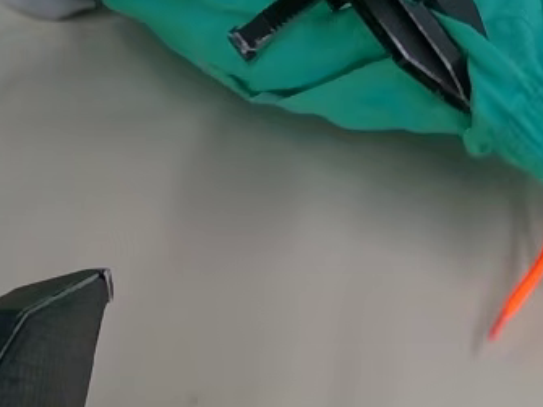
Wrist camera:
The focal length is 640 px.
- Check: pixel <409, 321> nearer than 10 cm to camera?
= No.
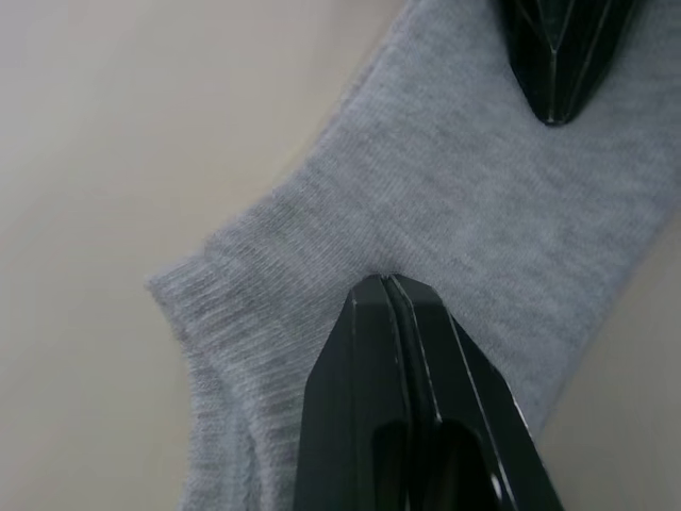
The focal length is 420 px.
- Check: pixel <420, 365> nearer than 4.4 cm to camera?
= No.
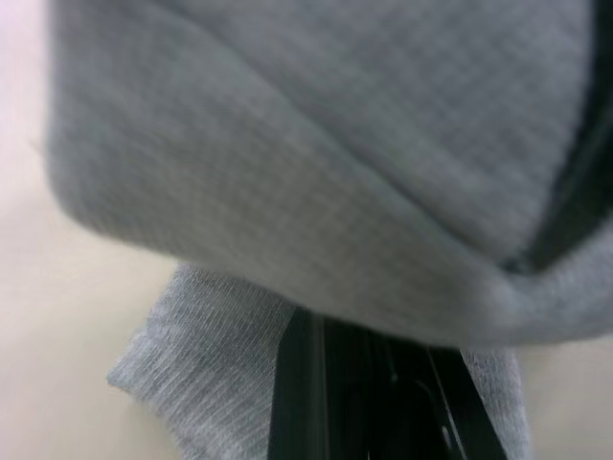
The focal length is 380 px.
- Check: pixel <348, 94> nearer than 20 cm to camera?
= Yes.
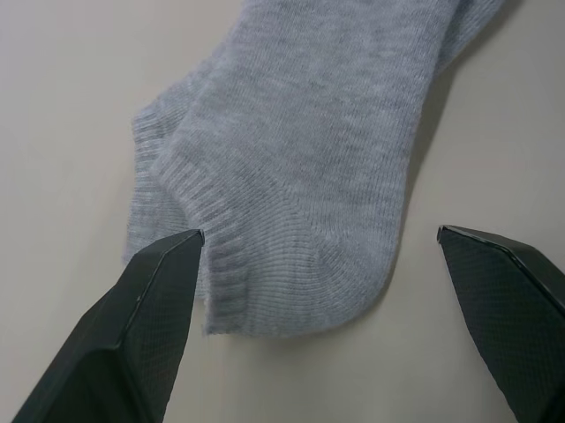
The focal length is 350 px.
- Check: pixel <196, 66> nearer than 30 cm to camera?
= Yes.
